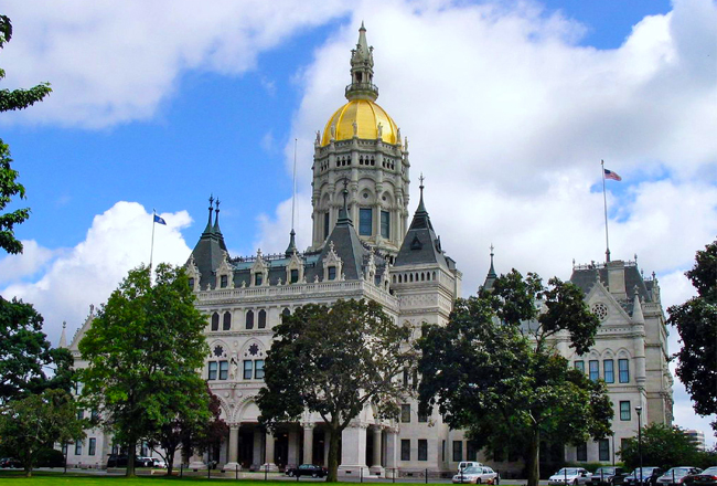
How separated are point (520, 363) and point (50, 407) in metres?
35.2

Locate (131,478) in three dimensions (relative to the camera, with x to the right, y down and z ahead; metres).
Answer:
(-15.40, 16.00, 60.28)

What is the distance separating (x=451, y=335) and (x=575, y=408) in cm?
913

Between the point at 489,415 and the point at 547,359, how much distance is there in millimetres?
5685

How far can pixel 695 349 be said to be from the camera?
53.9 m

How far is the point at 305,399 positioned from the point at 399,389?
6798mm

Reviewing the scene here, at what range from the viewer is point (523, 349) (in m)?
57.1

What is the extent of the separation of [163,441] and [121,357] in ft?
42.6

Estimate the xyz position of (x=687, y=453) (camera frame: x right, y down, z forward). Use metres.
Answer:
(25.91, 16.54, 69.81)

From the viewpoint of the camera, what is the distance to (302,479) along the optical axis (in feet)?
236

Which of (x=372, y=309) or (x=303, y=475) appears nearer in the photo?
(x=372, y=309)

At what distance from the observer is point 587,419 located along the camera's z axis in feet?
192

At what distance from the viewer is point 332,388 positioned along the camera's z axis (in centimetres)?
6862

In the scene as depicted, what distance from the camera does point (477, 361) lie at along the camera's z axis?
56062 mm

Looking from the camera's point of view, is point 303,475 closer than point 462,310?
No

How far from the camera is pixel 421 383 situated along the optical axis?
192 feet

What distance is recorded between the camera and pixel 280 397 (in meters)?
62.8

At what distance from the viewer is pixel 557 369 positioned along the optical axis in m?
58.6

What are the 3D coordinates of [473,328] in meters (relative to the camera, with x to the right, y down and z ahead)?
(7.50, 5.56, 57.69)

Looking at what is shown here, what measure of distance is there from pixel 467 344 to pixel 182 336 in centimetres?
2336
